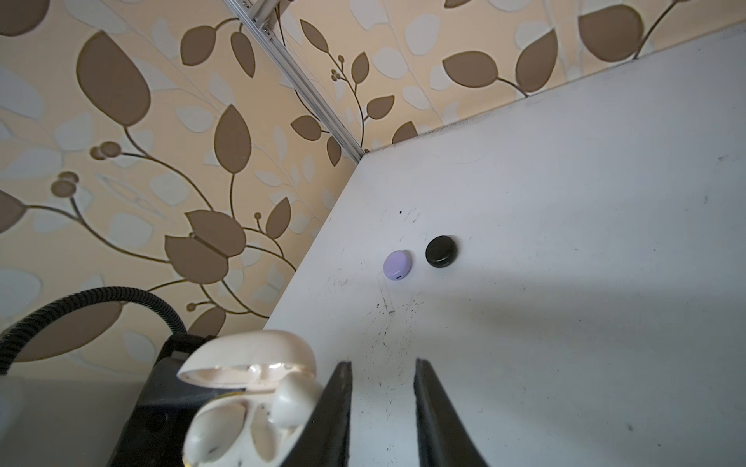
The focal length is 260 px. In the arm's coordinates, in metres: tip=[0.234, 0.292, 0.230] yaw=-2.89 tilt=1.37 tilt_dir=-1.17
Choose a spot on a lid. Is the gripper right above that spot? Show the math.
Lid: pixel (242, 360)
Where the gripper would land: below the picture
Offset right in the picture ≈ -0.037 m
Offset up in the picture ≈ 0.003 m
Picture right, in the arm's axes = (cos(yaw), sin(yaw)) = (cos(-2.89), sin(-2.89)) = (-0.969, -0.249)
Picture up, in the arm's axes = (-sin(yaw), cos(yaw)) = (0.249, -0.969)
Move = offset right * picture right + offset up * picture up = -0.037 * (-0.969, -0.249) + 0.003 * (0.249, -0.969) = (0.037, 0.006) m
Target = tip + move = (0.234, 0.292) + (0.037, 0.006) = (0.271, 0.298) m
Length of the move = sqrt(0.037^2 + 0.006^2) = 0.037 m
Lined up (within 0.02 m)? 0.037 >= 0.02, so no
